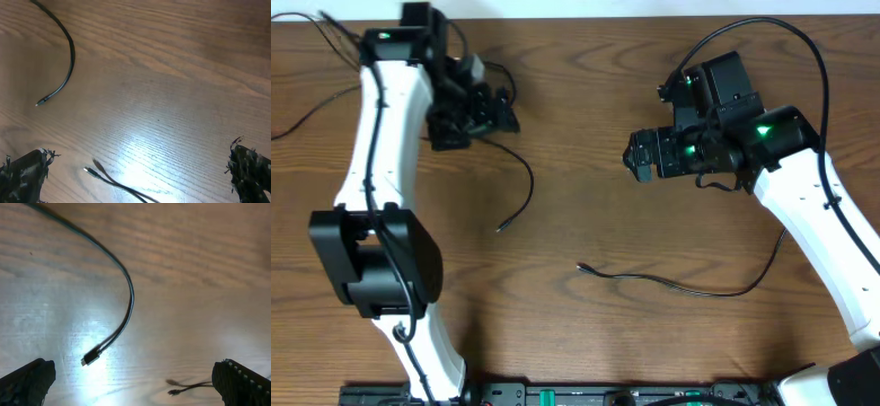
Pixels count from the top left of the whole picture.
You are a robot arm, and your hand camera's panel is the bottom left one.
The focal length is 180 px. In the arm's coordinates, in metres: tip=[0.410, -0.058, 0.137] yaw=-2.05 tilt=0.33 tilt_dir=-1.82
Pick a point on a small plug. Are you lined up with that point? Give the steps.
Small plug: at (90, 358)
Spot straight below the gripper: (96, 288)
Gap right in the picture ≈ -0.014 m
Gap up in the picture ≈ -0.103 m
Picture right, in the arm's axes = (cos(yaw), sin(yaw)) = (cos(-2.05), sin(-2.05)) = (-0.461, -0.887)
Picture up, in the arm's axes = (-sin(yaw), cos(yaw)) = (0.887, -0.461)
Move = gap right × picture right + gap up × picture up = -0.014 × (-0.461, -0.887) + (-0.103) × (0.887, -0.461) = (-0.085, 0.060) m
New position = tip + move = (0.410, -0.058) + (-0.085, 0.060) = (0.325, 0.002) m
Length of the move = √((-0.085)² + 0.060²) = 0.104 m
Lined up (within 0.02 m)? 0.104 ≥ 0.02, so no
